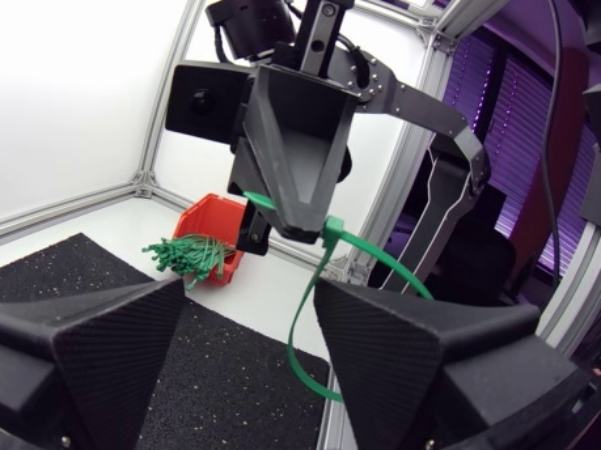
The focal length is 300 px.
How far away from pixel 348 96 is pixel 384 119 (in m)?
0.696

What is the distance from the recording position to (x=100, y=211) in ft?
2.203

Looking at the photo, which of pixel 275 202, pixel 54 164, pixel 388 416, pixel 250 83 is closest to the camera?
pixel 388 416

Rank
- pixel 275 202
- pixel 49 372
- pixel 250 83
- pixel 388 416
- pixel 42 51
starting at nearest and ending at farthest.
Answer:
pixel 49 372, pixel 388 416, pixel 275 202, pixel 250 83, pixel 42 51

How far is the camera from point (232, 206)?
2.445ft

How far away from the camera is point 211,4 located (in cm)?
16.9

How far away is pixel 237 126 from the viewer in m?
0.157

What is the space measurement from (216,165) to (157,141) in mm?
217

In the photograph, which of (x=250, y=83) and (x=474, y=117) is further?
(x=474, y=117)

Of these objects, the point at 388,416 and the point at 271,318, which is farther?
the point at 271,318

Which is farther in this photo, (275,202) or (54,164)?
(54,164)

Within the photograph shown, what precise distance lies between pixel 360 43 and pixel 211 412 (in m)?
0.877

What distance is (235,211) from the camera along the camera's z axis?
74.6cm

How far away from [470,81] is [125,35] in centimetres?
268.4

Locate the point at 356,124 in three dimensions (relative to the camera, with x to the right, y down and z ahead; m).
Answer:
(0.160, -0.267, 0.768)

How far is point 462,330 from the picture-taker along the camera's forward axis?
4.5cm

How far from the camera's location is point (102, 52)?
489 millimetres

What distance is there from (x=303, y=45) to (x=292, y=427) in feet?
1.433

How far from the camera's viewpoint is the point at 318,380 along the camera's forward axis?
1.511 ft

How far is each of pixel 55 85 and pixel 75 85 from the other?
0.196 ft

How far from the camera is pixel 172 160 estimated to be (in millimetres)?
866

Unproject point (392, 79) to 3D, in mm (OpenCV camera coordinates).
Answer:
(88, -129, 238)

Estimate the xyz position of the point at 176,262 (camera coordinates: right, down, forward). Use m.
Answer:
(-0.216, 0.068, 0.487)
